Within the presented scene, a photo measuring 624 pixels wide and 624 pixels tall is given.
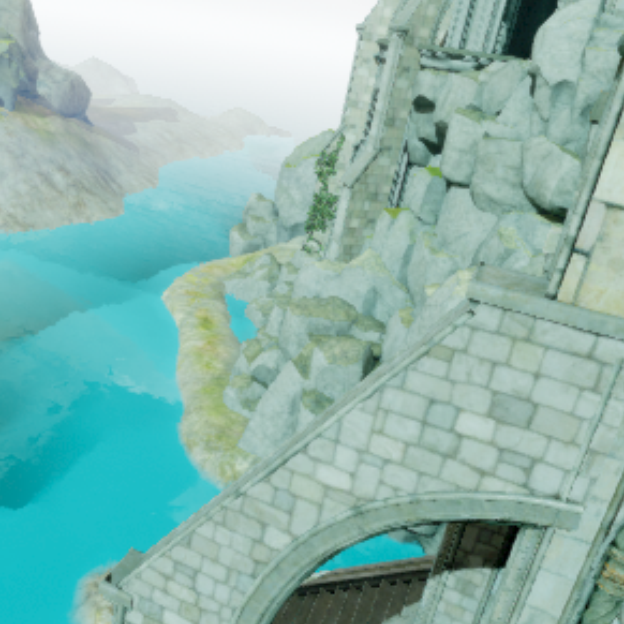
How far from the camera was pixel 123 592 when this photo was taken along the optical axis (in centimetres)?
988

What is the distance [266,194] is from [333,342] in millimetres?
56427

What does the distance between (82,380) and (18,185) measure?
21.7 metres

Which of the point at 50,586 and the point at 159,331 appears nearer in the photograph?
the point at 50,586

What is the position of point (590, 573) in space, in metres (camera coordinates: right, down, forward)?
(2.88, 2.77, 7.79)

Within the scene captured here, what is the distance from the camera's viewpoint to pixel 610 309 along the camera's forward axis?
22.3 feet

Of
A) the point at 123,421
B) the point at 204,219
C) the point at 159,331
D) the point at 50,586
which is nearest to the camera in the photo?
the point at 50,586

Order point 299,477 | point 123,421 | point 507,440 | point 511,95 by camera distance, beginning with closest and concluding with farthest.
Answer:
point 507,440 → point 299,477 → point 511,95 → point 123,421

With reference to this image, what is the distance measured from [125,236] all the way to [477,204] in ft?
105

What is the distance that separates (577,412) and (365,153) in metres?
24.8

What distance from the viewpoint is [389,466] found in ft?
26.1

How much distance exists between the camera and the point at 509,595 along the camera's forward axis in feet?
26.8

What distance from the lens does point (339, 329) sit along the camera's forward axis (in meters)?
27.6

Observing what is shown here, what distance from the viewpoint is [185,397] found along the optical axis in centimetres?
2846

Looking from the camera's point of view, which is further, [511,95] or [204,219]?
[204,219]

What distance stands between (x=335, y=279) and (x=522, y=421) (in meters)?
23.0

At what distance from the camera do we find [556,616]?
7.90 meters

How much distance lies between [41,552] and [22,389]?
13887 millimetres

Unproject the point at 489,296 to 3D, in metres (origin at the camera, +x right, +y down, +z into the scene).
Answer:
(1.68, -0.15, 7.01)

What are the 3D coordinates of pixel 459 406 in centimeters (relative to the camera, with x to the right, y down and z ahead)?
(150, 99, 751)

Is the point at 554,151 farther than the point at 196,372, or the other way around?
the point at 196,372

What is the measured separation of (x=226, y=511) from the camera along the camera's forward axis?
8.88 metres

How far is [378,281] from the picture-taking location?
29156mm
